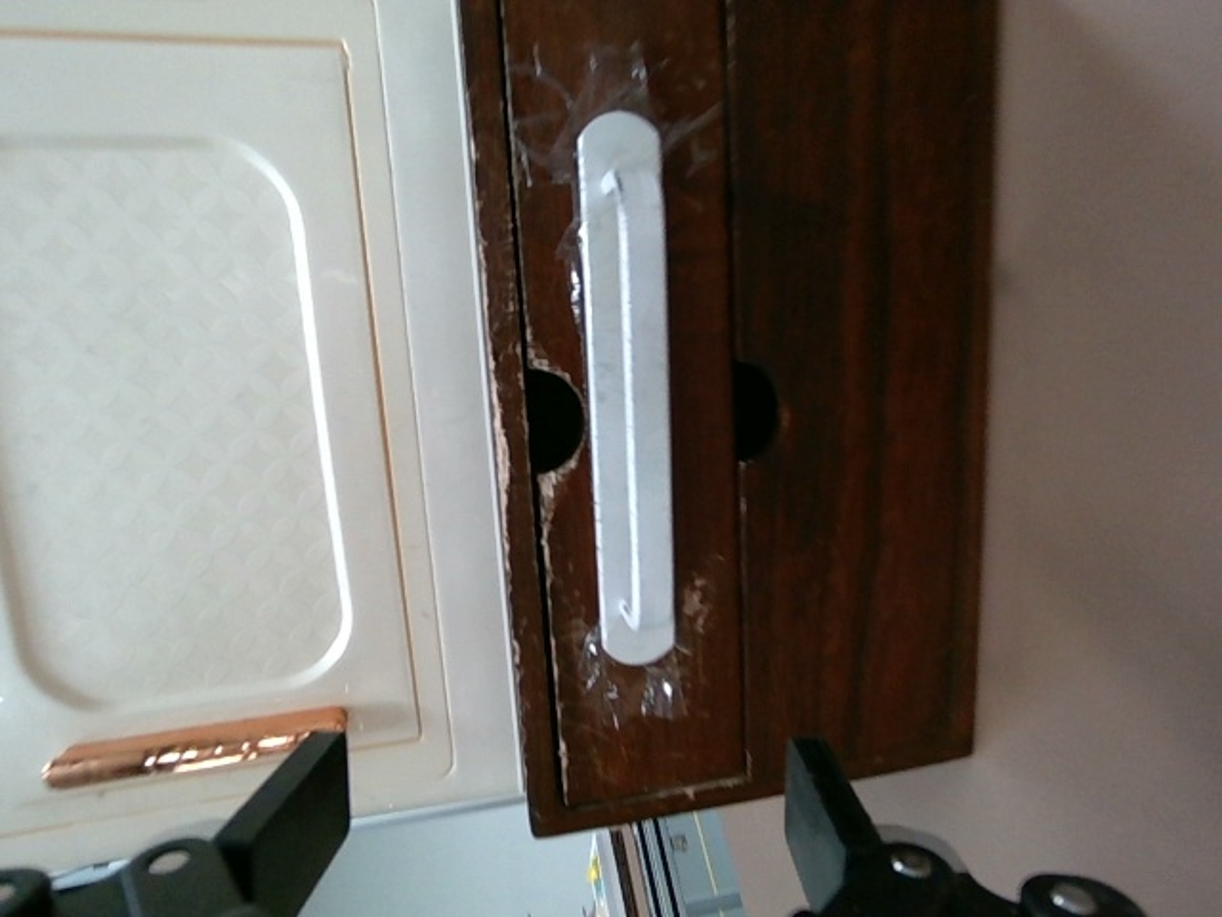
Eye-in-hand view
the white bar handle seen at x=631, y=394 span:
21.1 centimeters
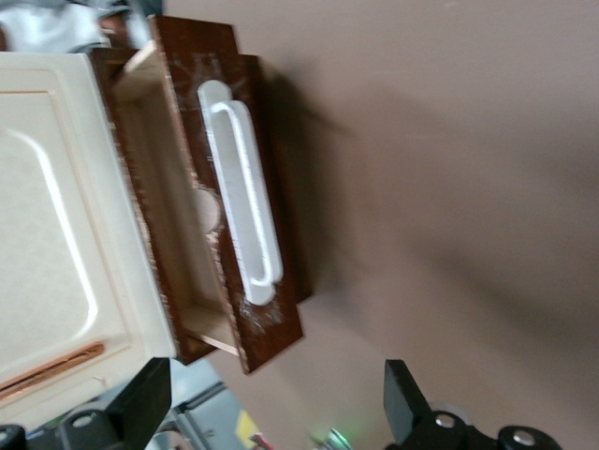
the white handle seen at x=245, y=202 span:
21.0 centimeters
